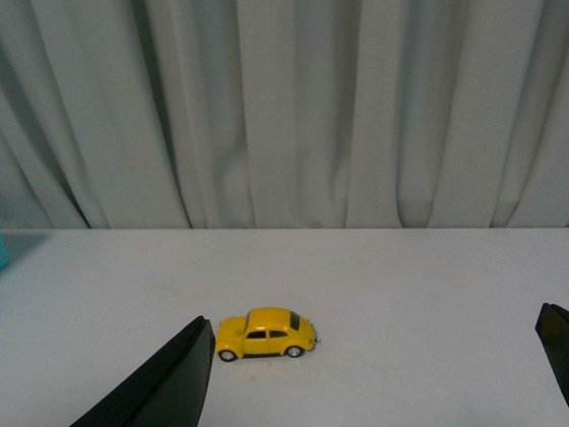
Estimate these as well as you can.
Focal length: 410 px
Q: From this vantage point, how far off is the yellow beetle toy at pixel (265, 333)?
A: 0.390 metres.
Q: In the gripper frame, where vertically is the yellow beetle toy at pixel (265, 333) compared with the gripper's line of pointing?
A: Down by 0.214 metres.
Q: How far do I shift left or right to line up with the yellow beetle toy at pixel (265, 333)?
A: Left by 0.066 metres.
